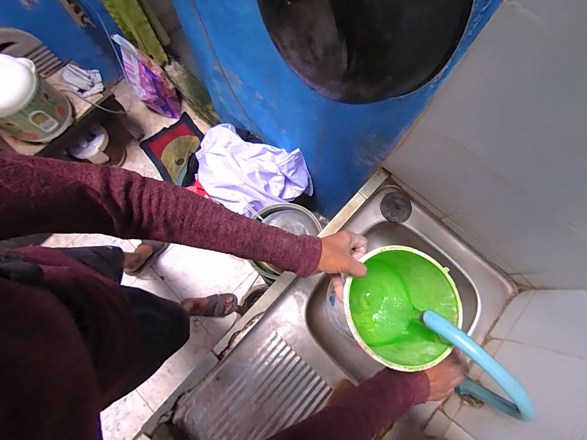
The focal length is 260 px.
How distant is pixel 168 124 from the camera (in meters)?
1.637

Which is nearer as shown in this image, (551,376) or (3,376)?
(3,376)

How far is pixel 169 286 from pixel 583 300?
4.907ft

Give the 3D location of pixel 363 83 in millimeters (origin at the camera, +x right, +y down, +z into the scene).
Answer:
(110, -213, 406)

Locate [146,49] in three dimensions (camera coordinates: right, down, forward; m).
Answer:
(-0.844, -0.980, 1.496)

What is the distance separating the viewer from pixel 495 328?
609mm

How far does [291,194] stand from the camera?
1086mm

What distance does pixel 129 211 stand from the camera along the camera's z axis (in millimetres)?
306

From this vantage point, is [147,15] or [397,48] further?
[147,15]

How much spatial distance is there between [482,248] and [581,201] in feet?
0.718

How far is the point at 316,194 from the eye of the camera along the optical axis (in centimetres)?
115.1

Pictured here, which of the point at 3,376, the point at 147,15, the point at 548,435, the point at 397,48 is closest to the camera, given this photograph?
the point at 3,376

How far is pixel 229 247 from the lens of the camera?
1.179 feet

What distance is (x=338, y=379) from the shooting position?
57.9 cm

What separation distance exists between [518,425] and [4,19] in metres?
2.338

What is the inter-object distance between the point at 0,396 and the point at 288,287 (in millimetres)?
459

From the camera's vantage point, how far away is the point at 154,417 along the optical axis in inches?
21.60

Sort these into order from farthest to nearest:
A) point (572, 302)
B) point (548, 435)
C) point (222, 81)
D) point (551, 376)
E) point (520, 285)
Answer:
point (222, 81) > point (520, 285) > point (572, 302) > point (551, 376) > point (548, 435)

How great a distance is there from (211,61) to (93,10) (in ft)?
2.951

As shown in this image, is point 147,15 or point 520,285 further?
point 147,15

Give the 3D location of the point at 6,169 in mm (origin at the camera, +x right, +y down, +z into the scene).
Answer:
(-239, -42, 217)

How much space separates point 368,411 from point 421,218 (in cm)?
46.5

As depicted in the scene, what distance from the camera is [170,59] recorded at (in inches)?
61.62
